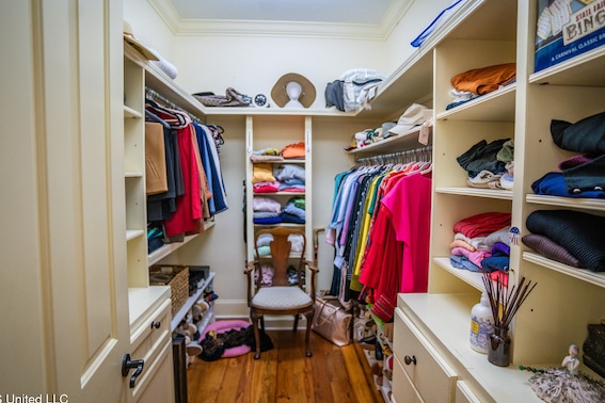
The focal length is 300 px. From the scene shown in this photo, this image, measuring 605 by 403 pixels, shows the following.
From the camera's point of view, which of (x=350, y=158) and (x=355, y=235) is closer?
(x=355, y=235)

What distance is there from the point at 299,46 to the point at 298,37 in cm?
8

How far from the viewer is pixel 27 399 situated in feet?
1.73

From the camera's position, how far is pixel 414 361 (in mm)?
1119

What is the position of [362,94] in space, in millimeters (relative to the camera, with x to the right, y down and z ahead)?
(461, -821, 2215)

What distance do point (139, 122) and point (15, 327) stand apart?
1180 millimetres

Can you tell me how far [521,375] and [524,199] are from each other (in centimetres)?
48

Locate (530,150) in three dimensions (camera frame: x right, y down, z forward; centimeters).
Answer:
(62, -14, 77)

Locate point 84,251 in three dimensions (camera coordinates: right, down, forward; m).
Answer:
(-0.50, 0.11, 0.71)

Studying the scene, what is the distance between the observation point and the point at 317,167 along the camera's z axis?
9.68 feet

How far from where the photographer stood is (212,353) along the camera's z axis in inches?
93.8

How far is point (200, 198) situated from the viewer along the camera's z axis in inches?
68.7

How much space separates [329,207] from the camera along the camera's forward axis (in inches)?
118

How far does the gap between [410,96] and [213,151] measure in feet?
4.69

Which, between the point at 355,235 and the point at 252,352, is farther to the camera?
the point at 252,352

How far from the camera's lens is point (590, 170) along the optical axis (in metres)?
0.62

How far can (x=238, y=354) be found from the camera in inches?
94.7

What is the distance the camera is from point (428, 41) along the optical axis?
4.08 ft

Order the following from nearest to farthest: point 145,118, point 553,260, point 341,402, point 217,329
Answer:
point 553,260, point 145,118, point 341,402, point 217,329

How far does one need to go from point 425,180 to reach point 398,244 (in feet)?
1.12

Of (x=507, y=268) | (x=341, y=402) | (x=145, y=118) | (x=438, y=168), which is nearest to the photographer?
(x=507, y=268)

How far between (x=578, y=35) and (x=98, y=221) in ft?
4.01

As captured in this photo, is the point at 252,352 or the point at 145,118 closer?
the point at 145,118
